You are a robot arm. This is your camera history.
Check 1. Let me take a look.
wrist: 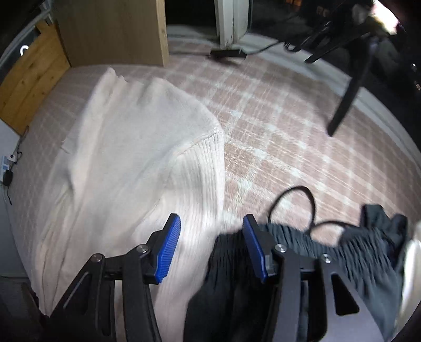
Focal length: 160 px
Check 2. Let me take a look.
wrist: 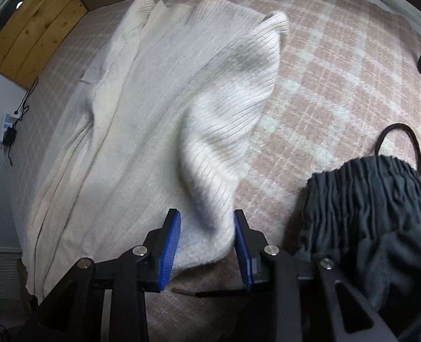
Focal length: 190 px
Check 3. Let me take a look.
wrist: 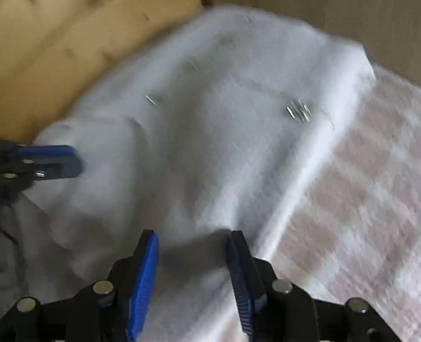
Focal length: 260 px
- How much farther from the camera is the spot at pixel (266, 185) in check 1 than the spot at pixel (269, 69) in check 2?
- 52 mm.
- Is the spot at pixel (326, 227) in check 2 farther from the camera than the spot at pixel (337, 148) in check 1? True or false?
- False.
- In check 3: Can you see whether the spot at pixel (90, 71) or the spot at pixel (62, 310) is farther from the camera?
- The spot at pixel (90, 71).
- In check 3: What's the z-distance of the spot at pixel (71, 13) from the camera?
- 256 mm.
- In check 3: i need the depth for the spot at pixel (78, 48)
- 290 mm.
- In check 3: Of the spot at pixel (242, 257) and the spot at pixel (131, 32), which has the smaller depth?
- The spot at pixel (242, 257).
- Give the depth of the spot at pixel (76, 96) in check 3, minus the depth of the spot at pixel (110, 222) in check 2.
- 171 mm.
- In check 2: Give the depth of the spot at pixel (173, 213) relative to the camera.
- 109 mm.
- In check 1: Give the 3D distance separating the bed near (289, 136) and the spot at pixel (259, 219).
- 115 mm.
